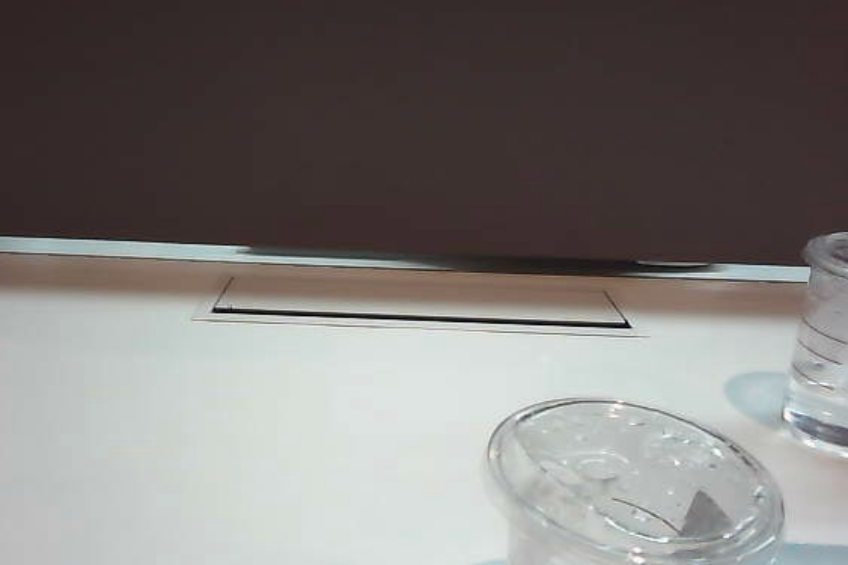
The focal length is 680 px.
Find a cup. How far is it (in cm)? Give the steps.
Location: (820, 398)
Edges: (819, 237), (819, 448)
Size in pixels = 448 - 237 = 211 px
Real size ≈ 13.8 cm
Distance = focal length · real size / size in pixels = 680 · 13.8 / 211 = 44.5 cm
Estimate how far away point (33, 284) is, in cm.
71.0
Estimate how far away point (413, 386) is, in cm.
52.7
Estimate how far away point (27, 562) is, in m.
0.350
